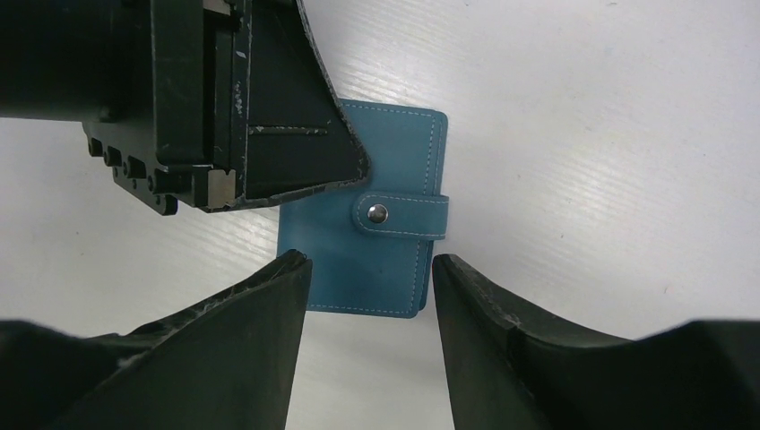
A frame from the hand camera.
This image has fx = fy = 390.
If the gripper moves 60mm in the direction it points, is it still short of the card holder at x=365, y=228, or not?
no
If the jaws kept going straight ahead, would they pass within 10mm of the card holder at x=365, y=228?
no
